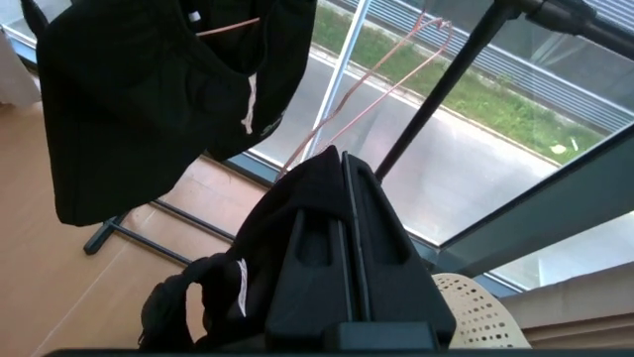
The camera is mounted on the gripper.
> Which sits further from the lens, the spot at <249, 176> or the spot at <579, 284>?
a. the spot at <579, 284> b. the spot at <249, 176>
b
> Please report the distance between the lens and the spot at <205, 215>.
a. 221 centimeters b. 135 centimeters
b
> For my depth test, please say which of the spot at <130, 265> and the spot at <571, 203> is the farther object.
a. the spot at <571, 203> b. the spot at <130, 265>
b
